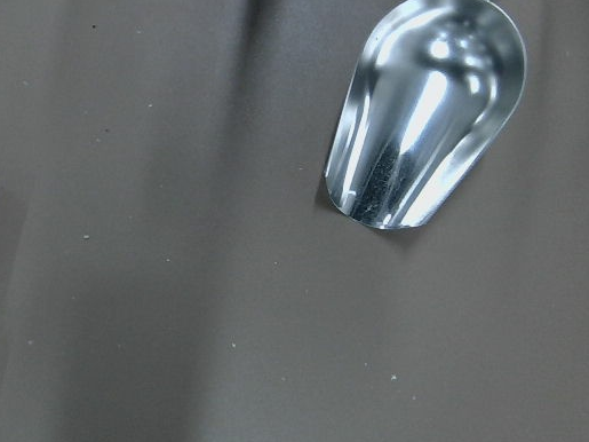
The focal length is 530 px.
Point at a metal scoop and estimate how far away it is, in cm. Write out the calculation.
Location: (427, 112)
Opposite edges: (377, 23), (505, 123)
Size in the image = √((505 − 377)² + (123 − 23)²) = 162 px
Actual size ≈ 9.7 cm
Distance from the camera = focal length × actual size ÷ size in the image = 530 × 9.7 ÷ 162 = 31.7 cm
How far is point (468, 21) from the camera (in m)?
0.320
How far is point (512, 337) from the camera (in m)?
0.338
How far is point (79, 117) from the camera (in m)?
0.355
